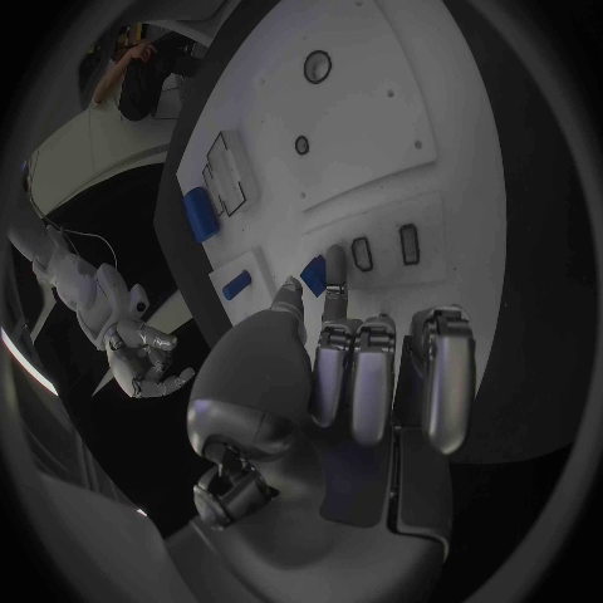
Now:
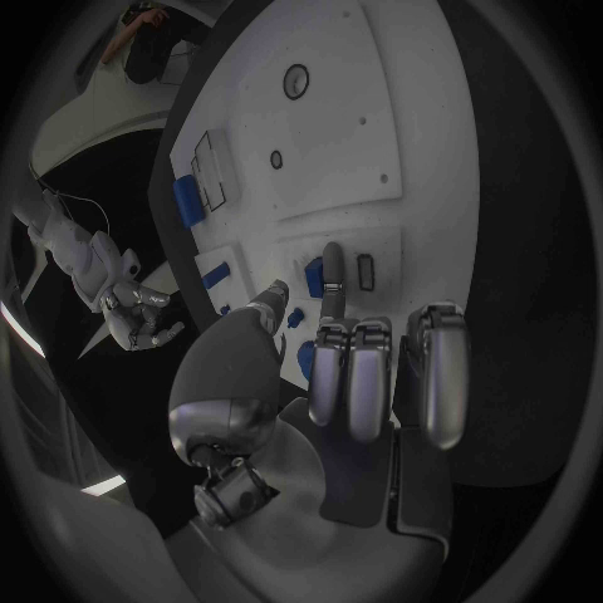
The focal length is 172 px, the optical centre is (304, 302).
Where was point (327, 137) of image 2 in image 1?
[356, 113]
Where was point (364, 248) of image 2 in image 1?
[406, 218]
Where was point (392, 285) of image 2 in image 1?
[437, 253]
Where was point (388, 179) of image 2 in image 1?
[422, 144]
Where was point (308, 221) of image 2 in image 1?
[340, 205]
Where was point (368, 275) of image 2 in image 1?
[412, 247]
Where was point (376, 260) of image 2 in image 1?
[419, 229]
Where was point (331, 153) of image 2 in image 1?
[361, 128]
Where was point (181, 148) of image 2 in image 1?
[189, 162]
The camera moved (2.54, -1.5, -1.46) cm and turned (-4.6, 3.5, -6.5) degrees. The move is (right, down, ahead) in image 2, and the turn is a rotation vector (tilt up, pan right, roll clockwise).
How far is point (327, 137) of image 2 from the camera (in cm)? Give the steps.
Match in image 1: (356, 113)
Lens distortion: too large to triangulate
Estimated depth ≈ 9.2 cm
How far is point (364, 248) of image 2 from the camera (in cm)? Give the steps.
Match in image 1: (406, 218)
Lens distortion: too large to triangulate
Estimated depth ≈ 11.4 cm
